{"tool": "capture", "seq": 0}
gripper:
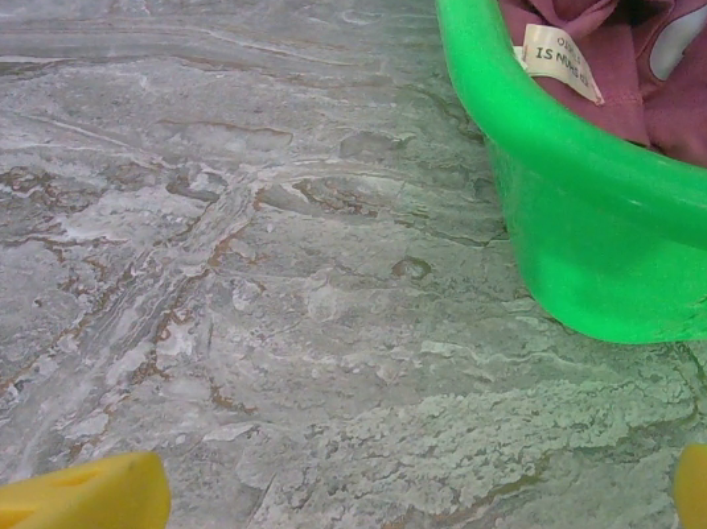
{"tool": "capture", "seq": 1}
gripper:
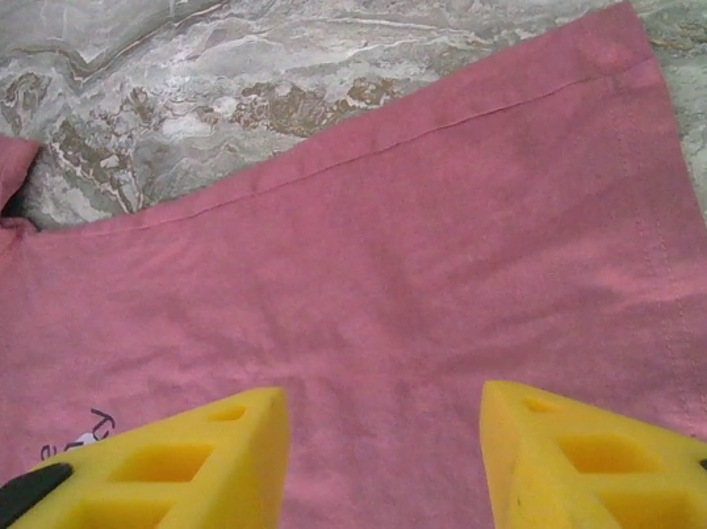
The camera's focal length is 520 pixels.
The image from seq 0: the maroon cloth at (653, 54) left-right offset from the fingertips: right 9.1 centimeters
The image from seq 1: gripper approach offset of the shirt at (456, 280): 11.9 centimeters
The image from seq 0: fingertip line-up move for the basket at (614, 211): right 3.5 centimeters / up 4.3 centimeters
